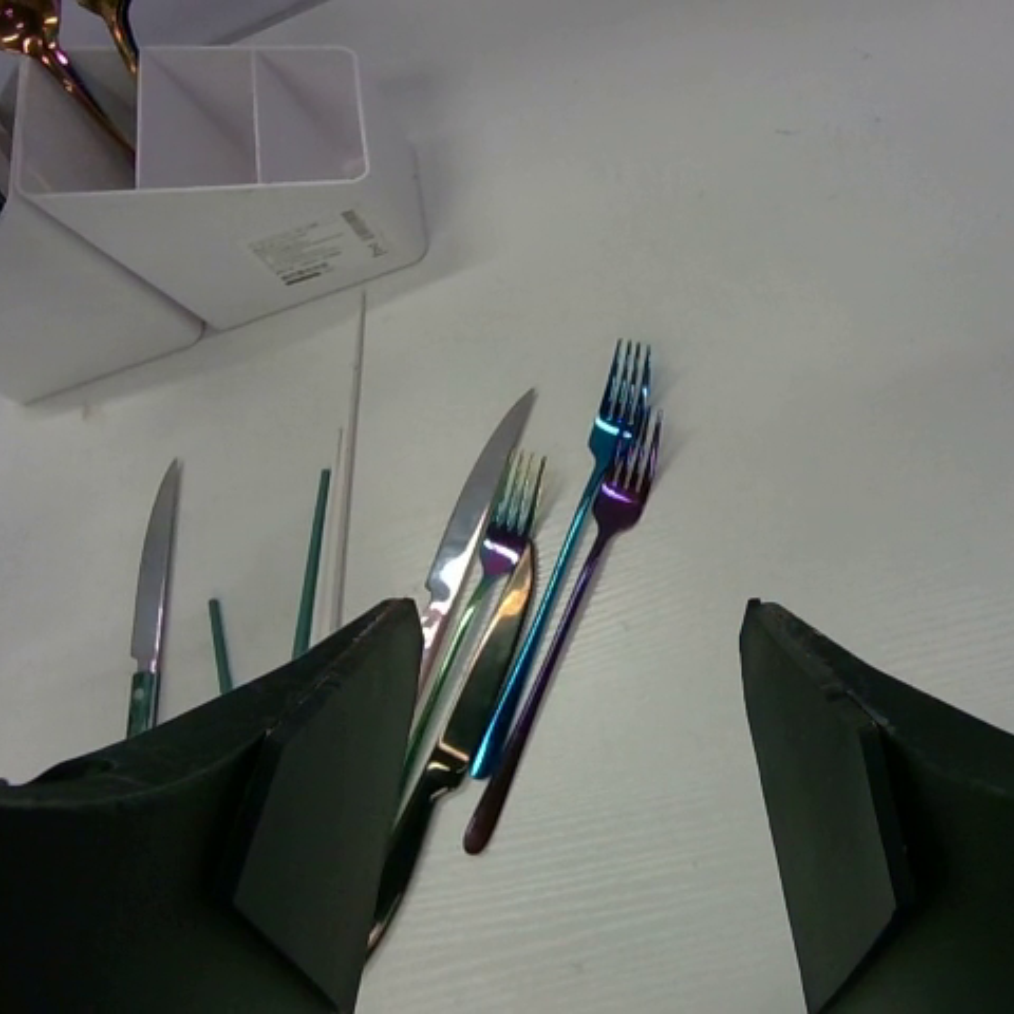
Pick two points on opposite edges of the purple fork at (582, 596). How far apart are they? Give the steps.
Real size ≈ 20.9 cm
Edges: (481, 850), (653, 419)
Size in the image = √((653 − 481)² + (850 − 419)²) = 464 px
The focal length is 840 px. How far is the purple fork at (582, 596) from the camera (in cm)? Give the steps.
Distance = focal length × real size / size in the image = 840 × 20.9 / 464 = 37.8 cm
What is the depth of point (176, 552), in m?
0.454
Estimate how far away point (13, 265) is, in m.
0.411
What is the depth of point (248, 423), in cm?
46.8
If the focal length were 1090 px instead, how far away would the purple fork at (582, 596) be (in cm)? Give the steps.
Distance = focal length × real size / size in the image = 1090 × 20.9 / 464 = 49.1 cm
